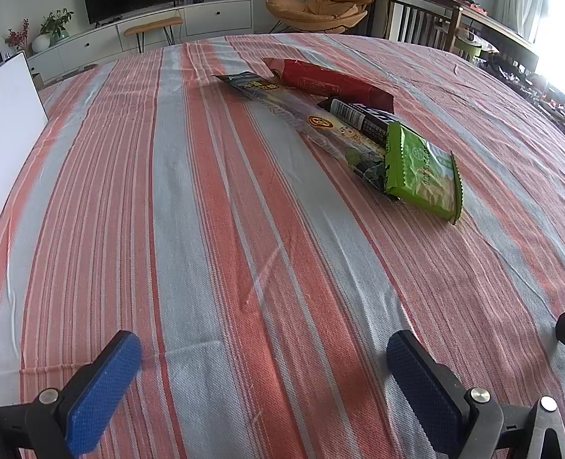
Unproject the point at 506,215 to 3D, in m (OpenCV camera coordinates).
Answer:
(0.171, -0.014, 0.172)

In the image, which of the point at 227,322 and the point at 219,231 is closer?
the point at 227,322

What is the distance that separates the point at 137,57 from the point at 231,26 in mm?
2351

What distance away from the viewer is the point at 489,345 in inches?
4.31

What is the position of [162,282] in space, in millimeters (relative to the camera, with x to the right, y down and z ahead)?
(-56, 25, 125)

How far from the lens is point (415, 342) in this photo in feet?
0.306

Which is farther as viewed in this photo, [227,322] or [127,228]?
[127,228]

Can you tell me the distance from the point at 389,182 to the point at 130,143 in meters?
0.190

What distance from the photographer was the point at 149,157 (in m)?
0.187

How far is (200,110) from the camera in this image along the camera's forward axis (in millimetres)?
232

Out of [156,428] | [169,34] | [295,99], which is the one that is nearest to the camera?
[156,428]

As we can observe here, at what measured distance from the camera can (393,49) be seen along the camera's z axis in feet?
1.490

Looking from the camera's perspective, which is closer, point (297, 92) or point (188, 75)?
point (297, 92)

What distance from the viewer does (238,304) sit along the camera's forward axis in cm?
12.1

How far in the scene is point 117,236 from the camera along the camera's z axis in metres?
0.141

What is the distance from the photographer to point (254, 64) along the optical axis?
313 millimetres

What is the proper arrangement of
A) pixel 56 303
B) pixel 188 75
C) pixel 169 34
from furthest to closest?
pixel 169 34 → pixel 188 75 → pixel 56 303

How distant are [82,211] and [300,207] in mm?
137

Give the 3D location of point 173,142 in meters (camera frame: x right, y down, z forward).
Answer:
(-0.080, -0.067, 0.200)

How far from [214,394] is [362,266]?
0.089 m

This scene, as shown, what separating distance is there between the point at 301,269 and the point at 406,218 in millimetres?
74

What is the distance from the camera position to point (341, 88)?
0.745ft

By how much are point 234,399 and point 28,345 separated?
4.32 inches
